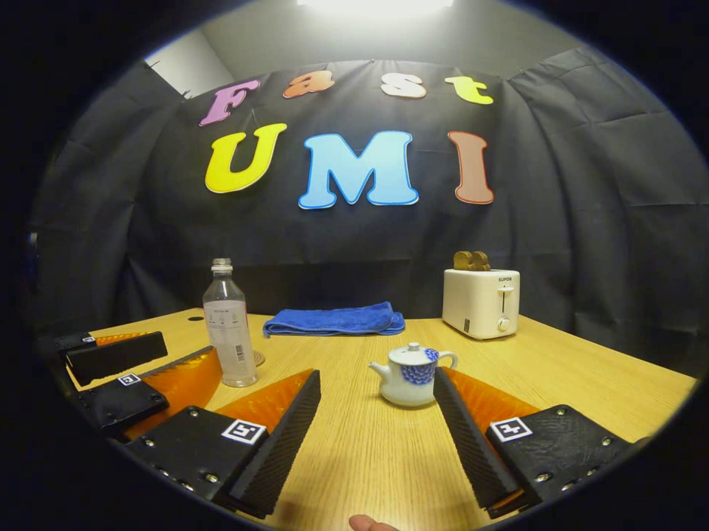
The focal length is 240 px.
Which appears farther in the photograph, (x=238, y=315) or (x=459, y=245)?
(x=459, y=245)

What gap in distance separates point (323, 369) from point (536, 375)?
0.336 m

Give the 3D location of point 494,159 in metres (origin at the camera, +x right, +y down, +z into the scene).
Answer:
(0.481, -0.432, 0.643)

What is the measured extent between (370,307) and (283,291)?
10.40 inches

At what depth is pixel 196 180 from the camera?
0.660m

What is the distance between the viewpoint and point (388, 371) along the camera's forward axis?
0.779ft

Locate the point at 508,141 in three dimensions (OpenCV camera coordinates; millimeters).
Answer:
(571, -551, 635)

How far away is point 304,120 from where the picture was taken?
2.244 ft

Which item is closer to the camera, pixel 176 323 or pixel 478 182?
pixel 176 323

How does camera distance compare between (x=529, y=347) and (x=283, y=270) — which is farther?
(x=283, y=270)

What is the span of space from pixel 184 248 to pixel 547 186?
1284mm

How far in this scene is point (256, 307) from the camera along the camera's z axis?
0.700m

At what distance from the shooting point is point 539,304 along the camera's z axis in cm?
57.5

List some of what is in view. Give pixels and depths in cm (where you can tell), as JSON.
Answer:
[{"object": "teapot", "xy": [413, 375], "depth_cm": 22.0}, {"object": "table", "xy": [566, 377]}, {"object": "water bottle", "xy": [230, 332]}]

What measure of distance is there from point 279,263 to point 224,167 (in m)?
0.445

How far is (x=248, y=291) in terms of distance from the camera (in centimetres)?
69.5

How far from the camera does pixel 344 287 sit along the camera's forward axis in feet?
2.207

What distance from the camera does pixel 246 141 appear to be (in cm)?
67.2
